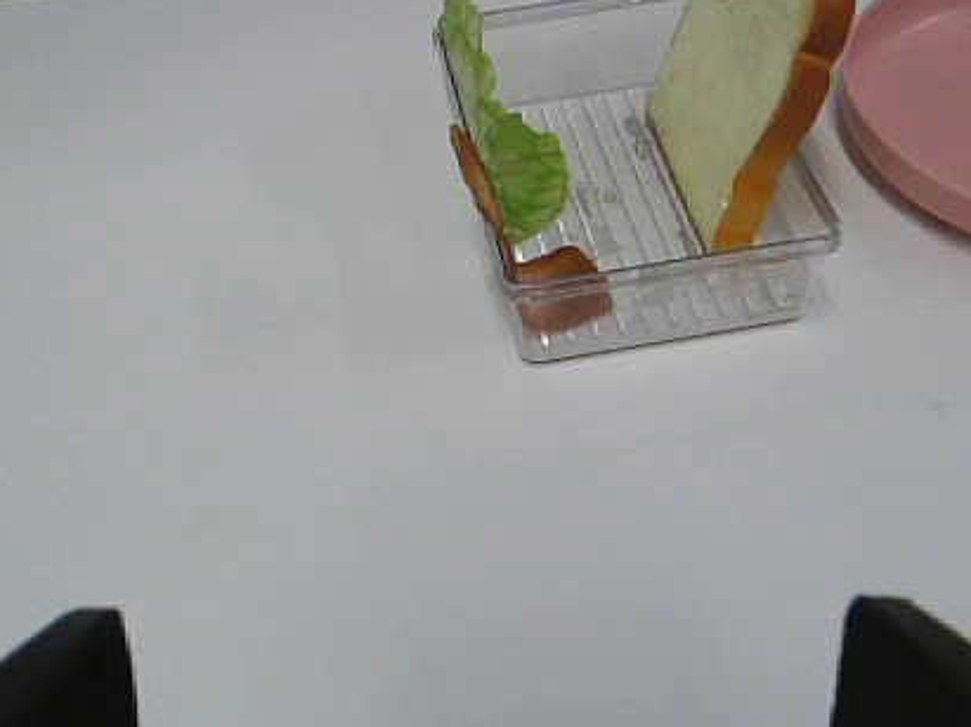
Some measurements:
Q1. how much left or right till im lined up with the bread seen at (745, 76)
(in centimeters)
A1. right: 11.3 cm

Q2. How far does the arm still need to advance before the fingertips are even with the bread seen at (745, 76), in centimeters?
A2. 38.5 cm

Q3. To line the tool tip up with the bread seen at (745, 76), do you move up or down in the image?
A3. up

